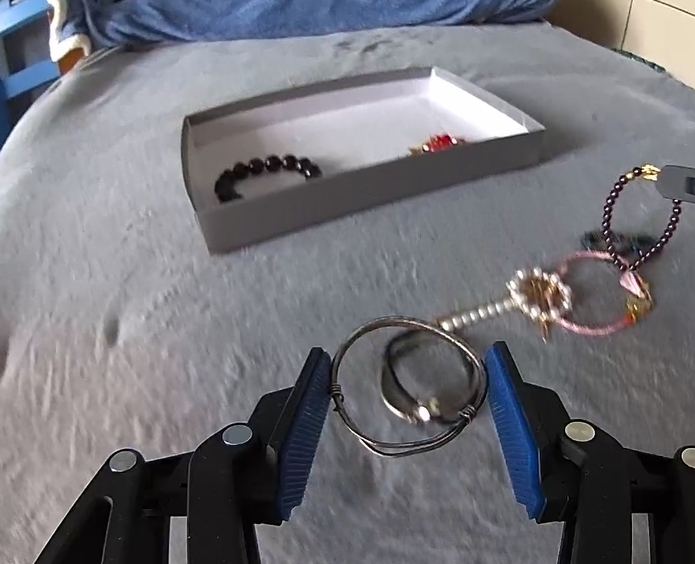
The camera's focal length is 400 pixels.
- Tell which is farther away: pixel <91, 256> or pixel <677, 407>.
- I think pixel <91, 256>.
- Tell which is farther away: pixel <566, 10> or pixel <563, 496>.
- I think pixel <566, 10>.
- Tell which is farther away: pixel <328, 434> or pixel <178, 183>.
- I think pixel <178, 183>.
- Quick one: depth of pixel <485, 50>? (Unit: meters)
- Estimated at 0.645 m.
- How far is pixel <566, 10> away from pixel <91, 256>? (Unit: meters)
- Roughly 1.988 m.
